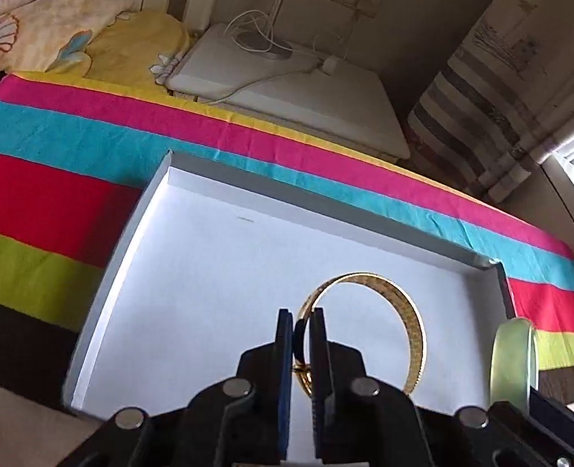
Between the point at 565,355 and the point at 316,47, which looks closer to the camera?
the point at 565,355

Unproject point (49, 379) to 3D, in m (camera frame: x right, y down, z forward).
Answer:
(-0.125, 0.075, 0.138)

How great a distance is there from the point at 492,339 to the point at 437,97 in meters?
0.654

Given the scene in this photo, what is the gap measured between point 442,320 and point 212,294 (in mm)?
174

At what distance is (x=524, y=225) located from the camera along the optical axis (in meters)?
0.406

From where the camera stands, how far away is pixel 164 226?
21.4 centimetres

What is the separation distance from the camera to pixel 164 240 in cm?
20.8

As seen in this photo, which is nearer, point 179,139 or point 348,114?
point 179,139

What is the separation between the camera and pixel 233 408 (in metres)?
0.075

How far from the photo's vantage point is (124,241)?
0.171 m

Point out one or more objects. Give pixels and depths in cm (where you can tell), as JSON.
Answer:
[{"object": "shallow white box", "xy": [218, 270], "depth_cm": 20.9}, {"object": "gold bangle", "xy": [407, 315]}, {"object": "green bangle", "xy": [513, 360]}]

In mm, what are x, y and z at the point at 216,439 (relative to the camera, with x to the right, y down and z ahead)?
(-16, 44, 64)

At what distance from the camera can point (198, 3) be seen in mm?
761

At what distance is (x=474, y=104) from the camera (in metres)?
0.661

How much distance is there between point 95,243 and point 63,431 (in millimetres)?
115

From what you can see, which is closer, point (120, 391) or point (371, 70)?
point (120, 391)

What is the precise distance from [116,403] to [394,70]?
3.537ft

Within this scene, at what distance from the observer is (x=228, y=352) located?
0.180 m
